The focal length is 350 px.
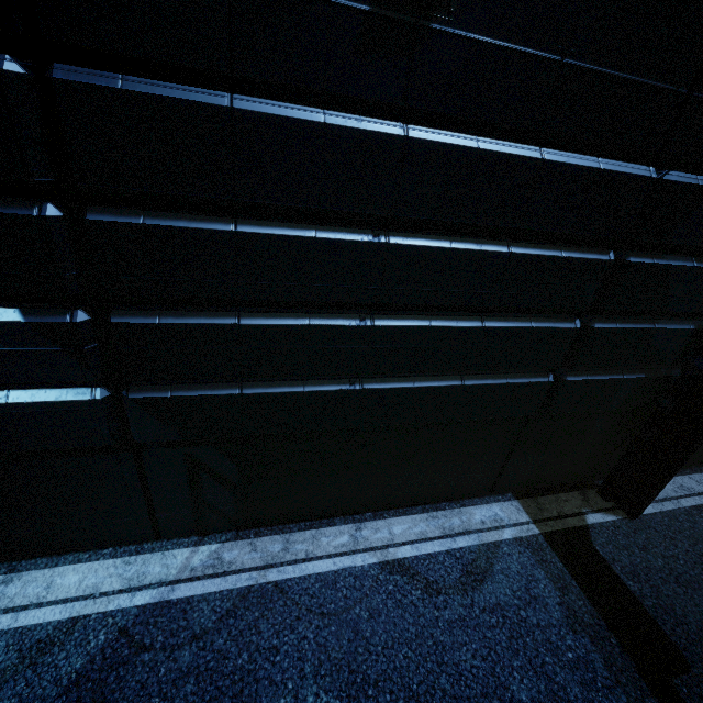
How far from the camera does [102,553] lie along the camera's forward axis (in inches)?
207

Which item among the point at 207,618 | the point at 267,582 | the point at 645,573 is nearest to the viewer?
the point at 207,618

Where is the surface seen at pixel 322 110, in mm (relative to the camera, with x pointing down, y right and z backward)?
(-2040, -246, -2975)

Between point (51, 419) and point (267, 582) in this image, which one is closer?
point (51, 419)

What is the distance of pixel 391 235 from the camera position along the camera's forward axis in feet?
12.0

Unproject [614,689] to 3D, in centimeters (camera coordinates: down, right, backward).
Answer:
(447, 348, -465)

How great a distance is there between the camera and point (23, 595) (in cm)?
469

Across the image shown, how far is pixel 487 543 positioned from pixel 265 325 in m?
5.52

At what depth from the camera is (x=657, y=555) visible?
6.45 m

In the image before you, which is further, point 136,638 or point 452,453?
point 452,453

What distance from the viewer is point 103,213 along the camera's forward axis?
2.96m

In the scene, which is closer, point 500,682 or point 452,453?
point 500,682

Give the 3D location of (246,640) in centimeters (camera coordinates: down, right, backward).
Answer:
(378, -137, -459)

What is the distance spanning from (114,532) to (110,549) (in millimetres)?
421

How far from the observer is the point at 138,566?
518cm

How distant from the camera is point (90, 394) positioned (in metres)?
3.76

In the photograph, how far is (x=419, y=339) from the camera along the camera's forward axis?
14.3 feet

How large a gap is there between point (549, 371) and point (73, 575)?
7.57m

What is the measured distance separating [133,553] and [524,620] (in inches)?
234

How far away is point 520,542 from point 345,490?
11.0 ft

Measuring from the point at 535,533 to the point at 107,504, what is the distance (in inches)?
279

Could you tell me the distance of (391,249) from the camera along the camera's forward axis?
3.68 meters

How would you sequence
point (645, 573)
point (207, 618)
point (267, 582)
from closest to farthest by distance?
point (207, 618) < point (267, 582) < point (645, 573)
